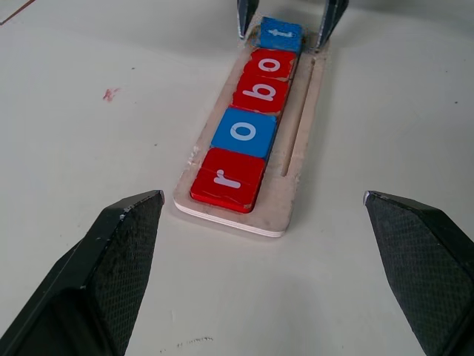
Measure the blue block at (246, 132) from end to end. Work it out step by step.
True span ≈ 3.1 cm
Endpoints: (219, 126), (273, 138)
Span in the image = √((273 - 219)² + (138 - 126)²) = 55 px
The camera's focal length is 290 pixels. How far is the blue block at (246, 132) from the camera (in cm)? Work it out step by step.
Depth = focal length · true span / span in the image = 290 · 3.1 / 55 = 16.3 cm
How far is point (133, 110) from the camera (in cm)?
18.3
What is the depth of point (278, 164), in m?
0.155
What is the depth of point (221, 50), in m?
0.217
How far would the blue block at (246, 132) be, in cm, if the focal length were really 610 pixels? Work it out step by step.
Depth = focal length · true span / span in the image = 610 · 3.1 / 55 = 34.4 cm
